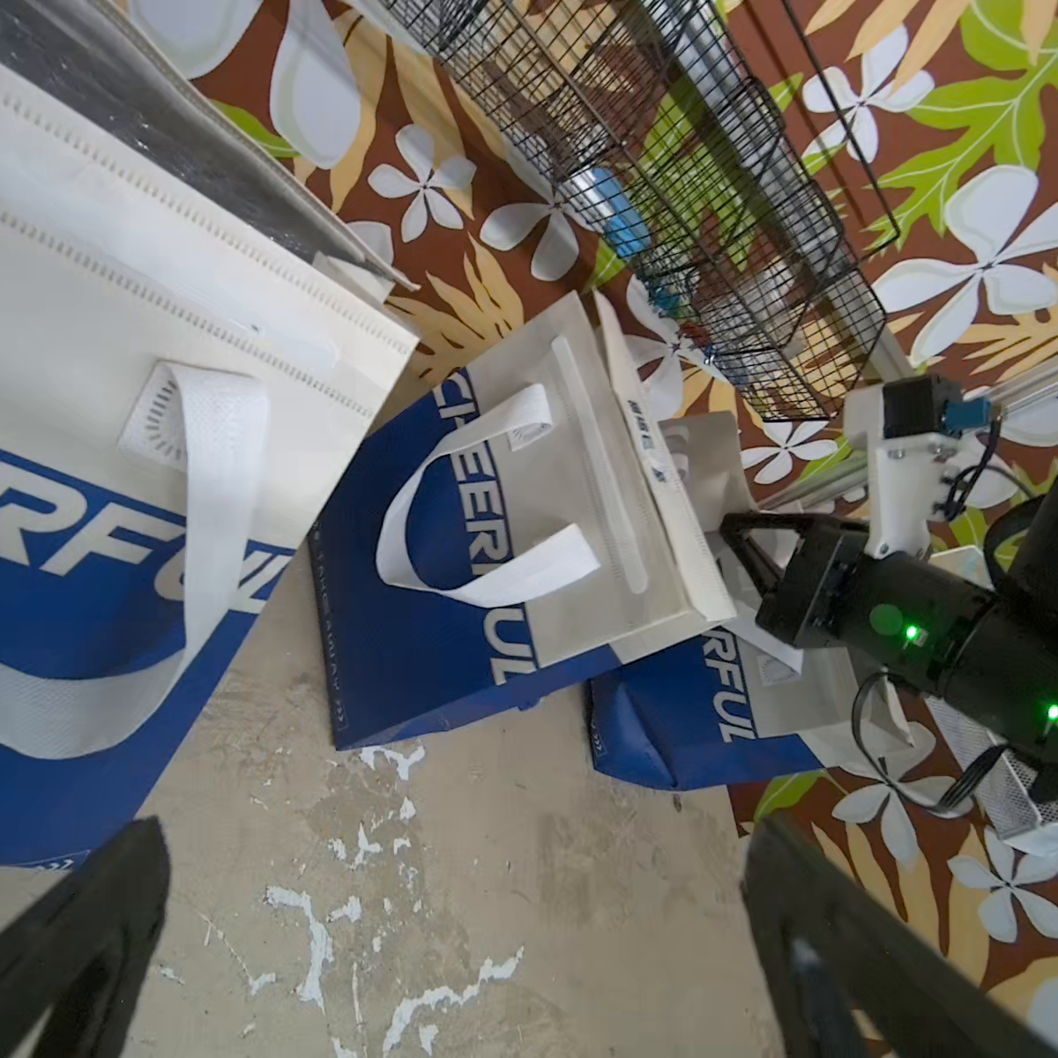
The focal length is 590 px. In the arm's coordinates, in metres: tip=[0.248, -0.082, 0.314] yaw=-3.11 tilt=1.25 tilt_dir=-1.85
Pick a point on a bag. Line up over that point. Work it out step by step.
Bag: at (495, 494)
Spot straight below the gripper: (12, 958)
Gap right in the picture ≈ 0.132 m
Gap up in the picture ≈ 0.216 m
Picture right, in the arm's axes = (cos(yaw), sin(yaw)) = (cos(-3.11), sin(-3.11)) = (-1.000, -0.032)
Picture up, in the arm's axes = (-sin(yaw), cos(yaw)) = (0.032, -1.000)
Move = gap right * picture right + gap up * picture up = 0.132 * (-1.000, -0.032) + 0.216 * (0.032, -1.000) = (-0.125, -0.220) m
New position = tip + move = (0.248, -0.082) + (-0.125, -0.220) = (0.123, -0.302) m
Distance to move = sqrt((-0.125)^2 + (-0.220)^2) = 0.253 m
Lined up already (within 0.02 m)? 0.253 >= 0.02, so no
